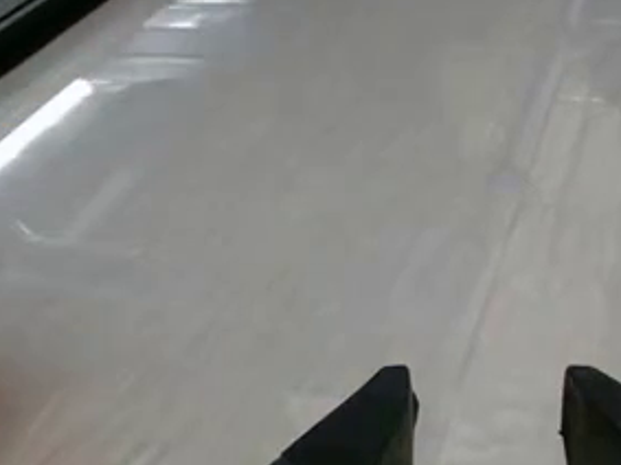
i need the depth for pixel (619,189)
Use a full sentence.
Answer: The distance from the camera to pixel (619,189) is 27.3 cm.
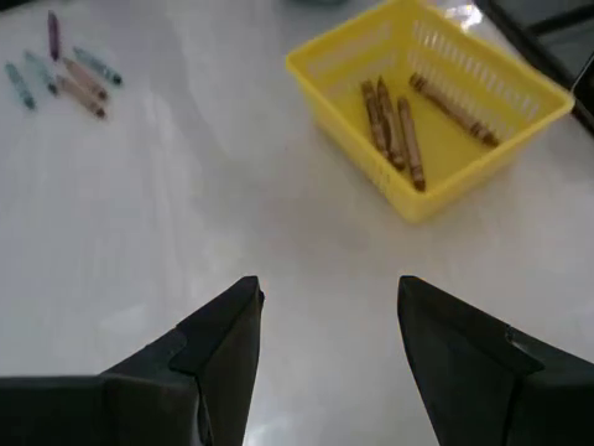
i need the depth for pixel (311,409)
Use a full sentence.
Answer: The distance from the camera to pixel (311,409) is 21.5 cm.
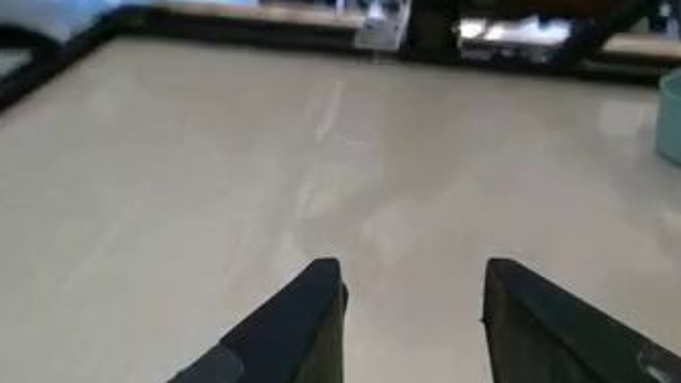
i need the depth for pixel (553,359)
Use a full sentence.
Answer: The distance from the camera to pixel (553,359) is 7.7 cm.
